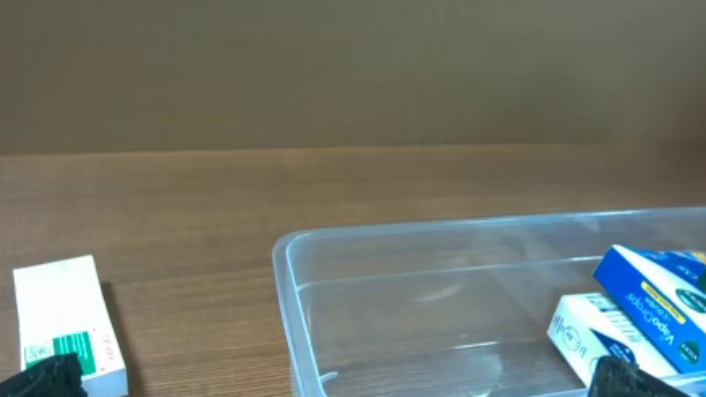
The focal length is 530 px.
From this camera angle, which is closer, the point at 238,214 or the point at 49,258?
the point at 49,258

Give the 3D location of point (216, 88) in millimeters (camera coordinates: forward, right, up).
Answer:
(578, -152, 122)

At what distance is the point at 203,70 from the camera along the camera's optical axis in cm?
56.5

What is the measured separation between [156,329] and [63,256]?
0.123 meters

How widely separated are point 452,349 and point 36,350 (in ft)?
0.834

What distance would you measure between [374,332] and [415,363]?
3.6cm

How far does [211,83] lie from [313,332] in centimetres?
35.4

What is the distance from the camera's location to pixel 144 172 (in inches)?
21.66

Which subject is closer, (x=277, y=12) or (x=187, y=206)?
(x=187, y=206)

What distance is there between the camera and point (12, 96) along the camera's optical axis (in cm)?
53.1

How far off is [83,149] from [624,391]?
0.606 m

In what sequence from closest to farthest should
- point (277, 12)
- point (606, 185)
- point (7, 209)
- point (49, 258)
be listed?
point (49, 258) → point (7, 209) → point (277, 12) → point (606, 185)

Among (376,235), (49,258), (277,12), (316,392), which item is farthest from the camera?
(277,12)

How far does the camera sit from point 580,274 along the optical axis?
1.153 feet

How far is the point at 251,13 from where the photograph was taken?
547 millimetres

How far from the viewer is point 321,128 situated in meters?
0.633

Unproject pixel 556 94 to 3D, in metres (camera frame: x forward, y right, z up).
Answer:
(0.687, 0.263, 0.135)

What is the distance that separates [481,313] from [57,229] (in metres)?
0.357

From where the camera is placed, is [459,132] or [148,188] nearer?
[148,188]

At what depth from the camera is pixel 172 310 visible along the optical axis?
36.9 centimetres

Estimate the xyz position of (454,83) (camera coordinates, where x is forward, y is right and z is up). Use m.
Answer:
(0.643, 0.123, 0.140)

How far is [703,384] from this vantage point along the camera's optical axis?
228mm

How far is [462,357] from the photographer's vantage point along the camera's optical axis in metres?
0.351
